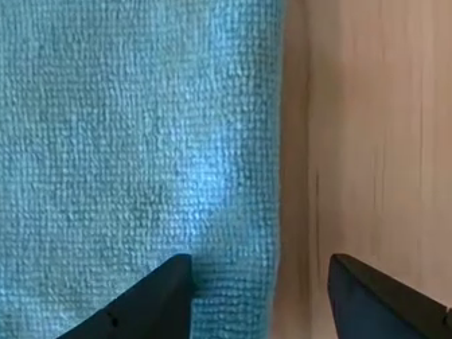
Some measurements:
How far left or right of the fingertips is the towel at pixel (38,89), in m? left: 0.059 metres
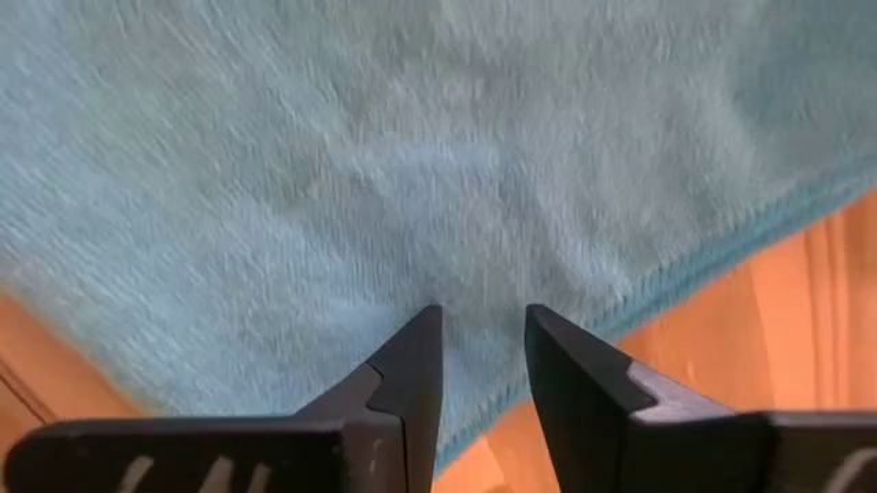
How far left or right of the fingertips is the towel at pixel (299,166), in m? left: 0.043 metres
